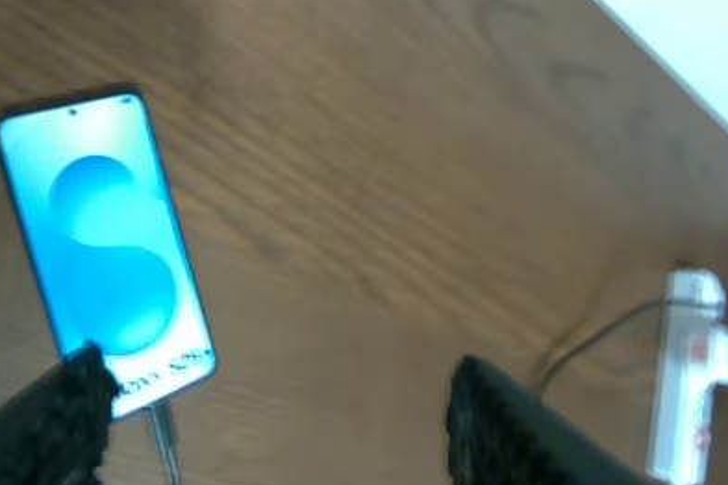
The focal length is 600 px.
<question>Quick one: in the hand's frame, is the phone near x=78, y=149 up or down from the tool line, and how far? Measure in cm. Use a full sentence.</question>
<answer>The gripper's vertical error to the phone near x=78, y=149, expressed in its own frame, is 4.5 cm down.</answer>
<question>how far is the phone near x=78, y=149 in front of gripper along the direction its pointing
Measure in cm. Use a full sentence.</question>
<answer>The approach-axis offset between the TCP and the phone near x=78, y=149 is 20.0 cm.</answer>
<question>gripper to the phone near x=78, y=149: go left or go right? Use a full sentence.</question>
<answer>To grasp the phone near x=78, y=149, the jaws have to slide left.</answer>
